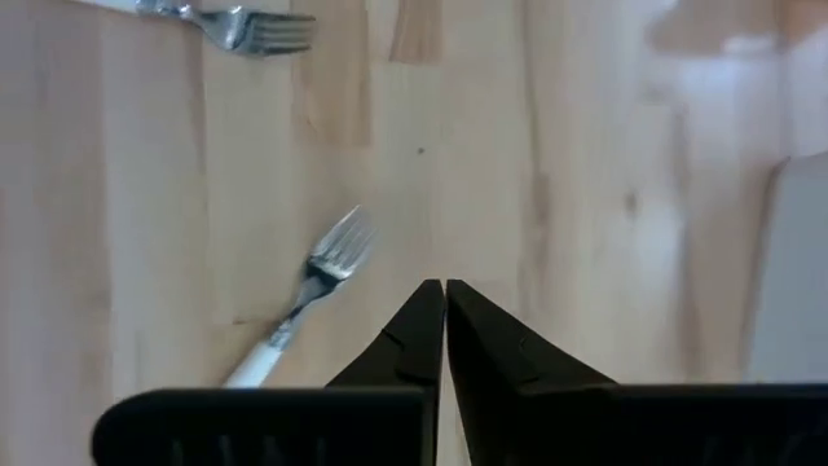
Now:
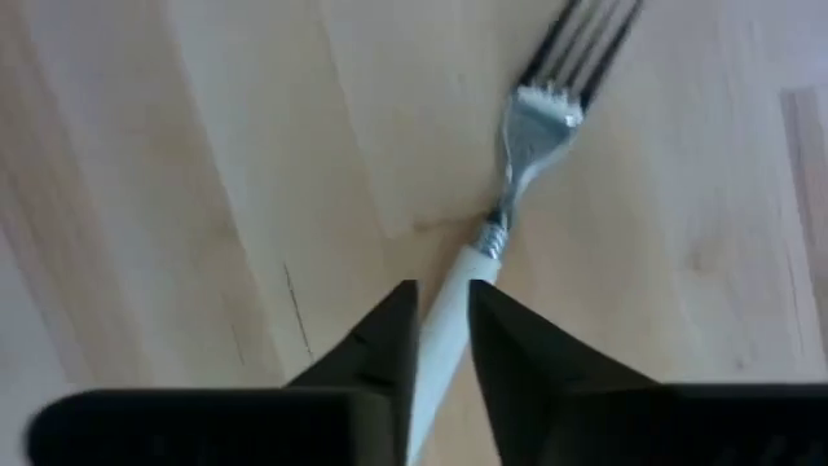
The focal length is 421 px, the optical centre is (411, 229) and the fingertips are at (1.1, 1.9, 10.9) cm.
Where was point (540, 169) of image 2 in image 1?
[317, 302]
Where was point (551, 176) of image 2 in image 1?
[322, 307]
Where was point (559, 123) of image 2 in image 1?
[333, 277]
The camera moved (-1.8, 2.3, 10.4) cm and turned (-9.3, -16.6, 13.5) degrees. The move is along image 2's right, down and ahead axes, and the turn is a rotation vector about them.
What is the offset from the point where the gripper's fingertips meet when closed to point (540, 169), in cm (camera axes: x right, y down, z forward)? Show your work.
In image 1: (317, 302)
Lens distortion: small
Without the rotation = (317, 302) rotated by (9.3, 16.6, -13.5) degrees = (451, 237)
Disparity in x = 451 - 540 = -89 px
Pixels from centre = 451 - 411 = 40 px
Depth = (focal length * move right - pixels from centre * move ahead) / disparity = (421 * (-1.8) - 40 * 10.4) / (-89) = (-757.8 - 416) / (-89) = -1173.8 / (-89) = 13.2 cm
Right of the camera = (x - centre x) * depth / focal length = (540 - 411) * 13.2 / 421 = 4.0 cm
Down from the camera = (y - centre y) * depth / focal length = (169 - 229) * 13.2 / 421 = -1.9 cm
From the fingertips = (right, down, depth) - fingertips = (4.0, -1.9, 13.2) - (1.1, 1.9, 10.9) = (2.9, -3.8, 2.3) cm
Would closing now pinch that exact spot? no
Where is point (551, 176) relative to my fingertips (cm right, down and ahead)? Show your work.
In image 1: (322, 307)
Lens distortion: small
Without the rotation = (322, 307) rotated by (9.3, 16.6, -13.5) degrees = (457, 241)
Disparity in x = 457 - 551 = -94 px
Pixels from centre = 457 - 411 = 46 px
Depth = (focal length * move right - pixels from centre * move ahead) / disparity = (421 * (-1.8) - 46 * 10.4) / (-94) = (-757.8 - 478.4) / (-94) = -1236.2 / (-94) = 13.2 cm
Right of the camera = (x - centre x) * depth / focal length = (551 - 411) * 13.2 / 421 = 4.4 cm
Down from the camera = (y - centre y) * depth / focal length = (176 - 229) * 13.2 / 421 = -1.7 cm
From the fingertips = (right, down, depth) - fingertips = (4.4, -1.7, 13.2) - (1.1, 1.9, 10.9) = (3.3, -3.6, 2.3) cm
Would closing now pinch that exact spot? no
